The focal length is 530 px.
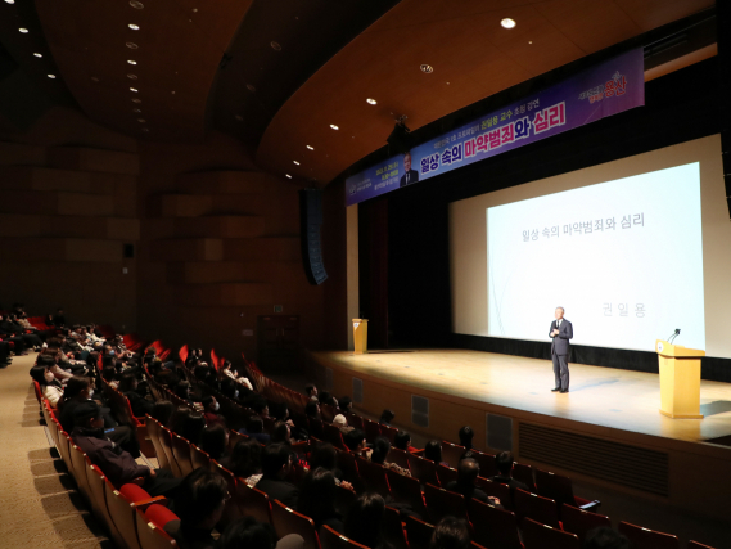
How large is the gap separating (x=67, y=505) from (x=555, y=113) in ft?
18.6

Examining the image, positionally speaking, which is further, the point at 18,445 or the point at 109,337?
the point at 109,337

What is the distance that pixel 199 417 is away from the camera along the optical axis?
3.57 m

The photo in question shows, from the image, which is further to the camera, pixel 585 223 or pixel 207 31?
pixel 585 223

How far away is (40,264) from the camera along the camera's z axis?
1224 centimetres

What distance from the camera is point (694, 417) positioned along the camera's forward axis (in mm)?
5278

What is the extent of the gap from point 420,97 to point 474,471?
200 inches

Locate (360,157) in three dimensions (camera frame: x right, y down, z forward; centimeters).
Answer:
(-10, -212, 966)

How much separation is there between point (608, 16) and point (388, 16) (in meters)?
2.02

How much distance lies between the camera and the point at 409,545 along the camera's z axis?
247cm

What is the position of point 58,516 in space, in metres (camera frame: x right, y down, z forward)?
(-1.62, 1.27, 2.78)

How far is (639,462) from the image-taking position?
4.68 meters

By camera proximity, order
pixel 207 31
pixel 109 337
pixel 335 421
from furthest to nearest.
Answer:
pixel 109 337, pixel 207 31, pixel 335 421

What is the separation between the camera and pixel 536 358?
409 inches

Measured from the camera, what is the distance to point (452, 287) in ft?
39.5

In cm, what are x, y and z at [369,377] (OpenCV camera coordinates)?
(6, 163, 846)

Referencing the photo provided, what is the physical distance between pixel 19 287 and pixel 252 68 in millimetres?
7817

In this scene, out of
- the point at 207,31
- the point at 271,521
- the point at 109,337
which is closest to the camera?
the point at 271,521

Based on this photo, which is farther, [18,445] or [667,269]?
[667,269]

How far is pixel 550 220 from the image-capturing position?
935 cm

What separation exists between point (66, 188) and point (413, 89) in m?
9.56

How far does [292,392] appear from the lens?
23.9 ft

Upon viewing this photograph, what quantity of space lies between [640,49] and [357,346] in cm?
794
